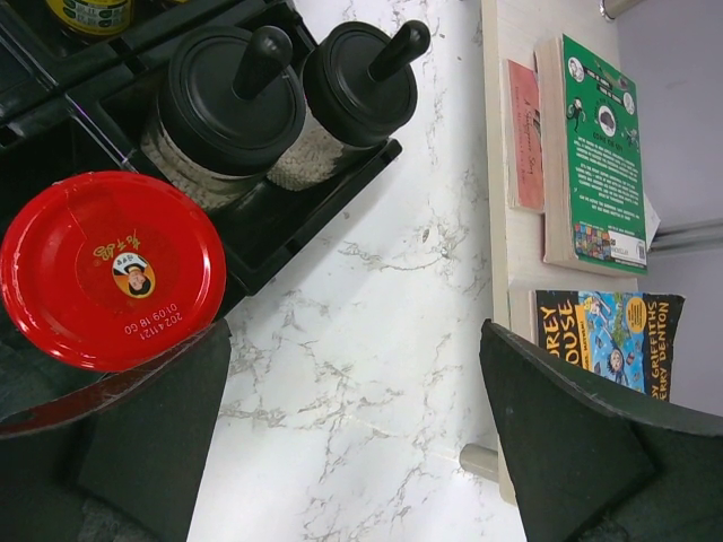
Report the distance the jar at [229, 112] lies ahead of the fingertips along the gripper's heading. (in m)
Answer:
Roughly 0.093 meters ahead of the tips.
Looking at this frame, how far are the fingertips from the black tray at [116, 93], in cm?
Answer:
Around 15.5 centimeters, I'd say.
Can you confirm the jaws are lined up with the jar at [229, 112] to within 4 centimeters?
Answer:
No
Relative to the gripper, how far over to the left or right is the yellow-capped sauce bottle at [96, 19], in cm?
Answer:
It's 13.9 centimeters to the left.
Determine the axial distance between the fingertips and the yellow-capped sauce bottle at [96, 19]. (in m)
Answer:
0.178 meters along the approach axis.
